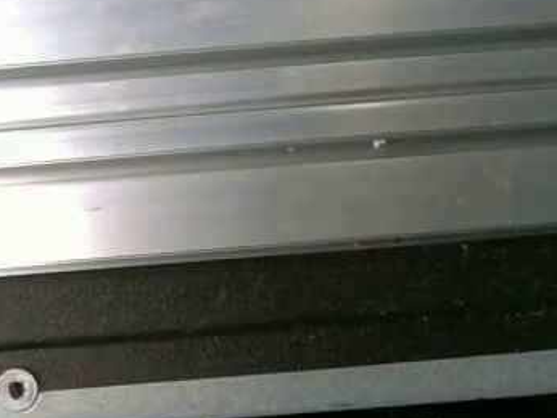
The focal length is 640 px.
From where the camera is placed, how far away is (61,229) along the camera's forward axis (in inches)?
10.10

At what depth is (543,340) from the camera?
0.072 m

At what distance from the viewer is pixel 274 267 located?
0.238ft

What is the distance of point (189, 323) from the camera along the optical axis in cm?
7.3

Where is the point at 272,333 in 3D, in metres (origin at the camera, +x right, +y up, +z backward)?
(-0.001, -0.014, -0.073)

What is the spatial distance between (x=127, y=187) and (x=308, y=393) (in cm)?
19.8

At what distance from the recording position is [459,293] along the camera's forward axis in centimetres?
7.2

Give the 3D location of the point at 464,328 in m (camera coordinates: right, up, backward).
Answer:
(0.022, -0.014, -0.072)

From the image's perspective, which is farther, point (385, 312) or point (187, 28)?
point (187, 28)

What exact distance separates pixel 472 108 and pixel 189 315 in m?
0.210

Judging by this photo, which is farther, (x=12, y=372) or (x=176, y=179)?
(x=176, y=179)

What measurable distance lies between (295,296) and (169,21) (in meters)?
0.214

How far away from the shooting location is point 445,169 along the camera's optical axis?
0.253 metres

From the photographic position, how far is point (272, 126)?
0.847ft

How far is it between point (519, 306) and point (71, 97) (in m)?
0.227

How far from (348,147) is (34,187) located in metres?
0.126

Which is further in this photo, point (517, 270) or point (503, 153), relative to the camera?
point (503, 153)

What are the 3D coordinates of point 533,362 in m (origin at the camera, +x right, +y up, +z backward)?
(0.030, -0.018, -0.071)

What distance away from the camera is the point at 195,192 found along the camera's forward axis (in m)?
0.257

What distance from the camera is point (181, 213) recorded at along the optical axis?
256 mm
